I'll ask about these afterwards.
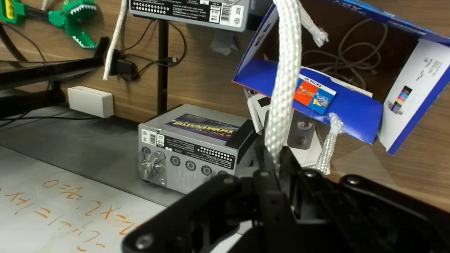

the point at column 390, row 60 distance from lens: 53.4 centimetres.
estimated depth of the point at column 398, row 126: 37.5 centimetres.
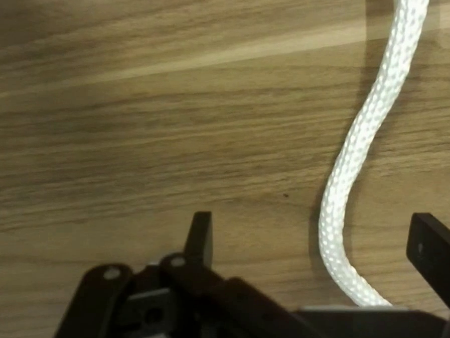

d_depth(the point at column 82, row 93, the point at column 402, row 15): 3.3 centimetres.
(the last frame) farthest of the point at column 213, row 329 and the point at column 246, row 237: The point at column 246, row 237.
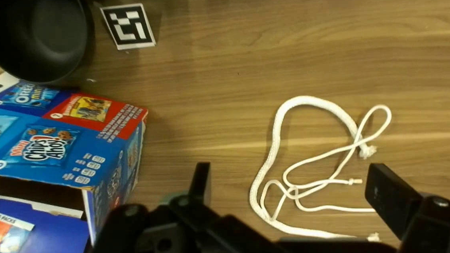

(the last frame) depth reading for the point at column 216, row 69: 49.2 centimetres.
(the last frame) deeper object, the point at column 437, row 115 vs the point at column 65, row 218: The point at column 437, row 115.
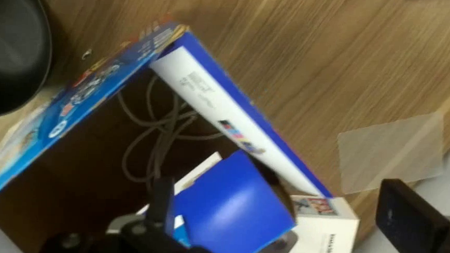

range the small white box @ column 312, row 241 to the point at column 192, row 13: 32.0 centimetres.
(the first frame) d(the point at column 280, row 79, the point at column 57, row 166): 70.1 centimetres.
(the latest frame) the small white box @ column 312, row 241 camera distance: 49.1 centimetres.
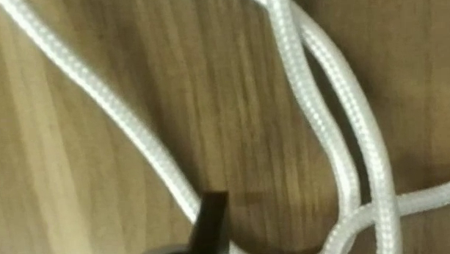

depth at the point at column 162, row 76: 16.1 centimetres.
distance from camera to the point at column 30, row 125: 16.7 centimetres.
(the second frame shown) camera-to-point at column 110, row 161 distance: 21.0 centimetres.
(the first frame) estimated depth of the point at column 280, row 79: 15.1 centimetres.
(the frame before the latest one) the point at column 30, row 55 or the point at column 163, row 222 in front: The point at column 163, row 222.
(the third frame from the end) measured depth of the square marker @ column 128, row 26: 47.0 centimetres.
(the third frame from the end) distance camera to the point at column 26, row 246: 39.1 centimetres.
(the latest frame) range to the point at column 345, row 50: 15.6 centimetres.
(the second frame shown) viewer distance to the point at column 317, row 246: 21.5 centimetres.
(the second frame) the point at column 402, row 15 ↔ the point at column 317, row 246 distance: 13.0 centimetres.
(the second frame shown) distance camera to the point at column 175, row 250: 22.0 centimetres.
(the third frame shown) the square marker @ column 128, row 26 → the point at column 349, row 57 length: 35.4 centimetres.
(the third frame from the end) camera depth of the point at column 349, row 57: 45.8 centimetres.
